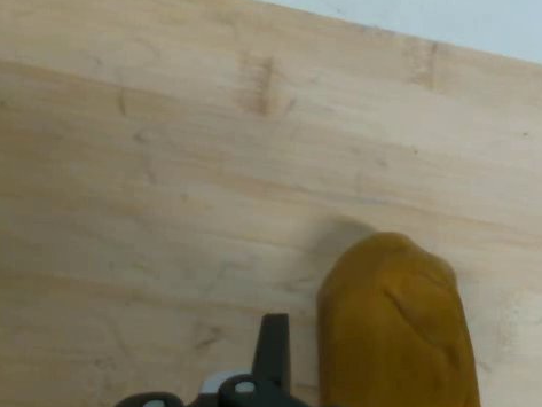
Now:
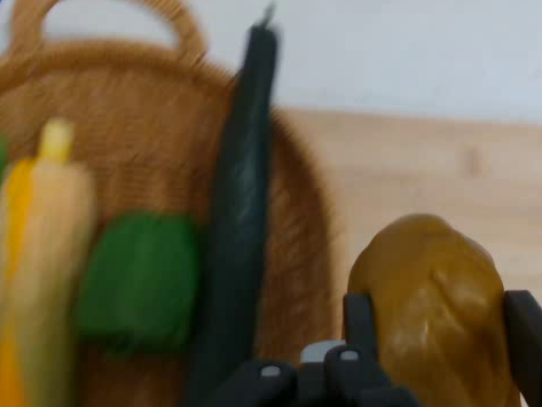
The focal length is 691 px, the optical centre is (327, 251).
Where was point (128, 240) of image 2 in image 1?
out of view
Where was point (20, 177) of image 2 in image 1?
out of view
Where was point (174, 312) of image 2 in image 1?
out of view
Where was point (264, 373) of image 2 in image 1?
on the gripper
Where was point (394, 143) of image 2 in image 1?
[121, 30]
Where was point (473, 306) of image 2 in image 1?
moved
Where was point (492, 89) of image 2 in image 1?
out of view
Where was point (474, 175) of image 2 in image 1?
[264, 113]
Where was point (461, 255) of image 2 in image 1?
moved
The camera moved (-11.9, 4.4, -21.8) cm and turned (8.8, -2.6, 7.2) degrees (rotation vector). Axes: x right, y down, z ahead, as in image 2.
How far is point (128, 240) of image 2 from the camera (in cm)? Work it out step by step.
Same point in image 1: out of view, so can't triangulate
Depth ≈ 38.4 cm
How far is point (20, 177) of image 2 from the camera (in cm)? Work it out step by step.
Same point in image 1: out of view, so can't triangulate
Depth ≈ 39.8 cm
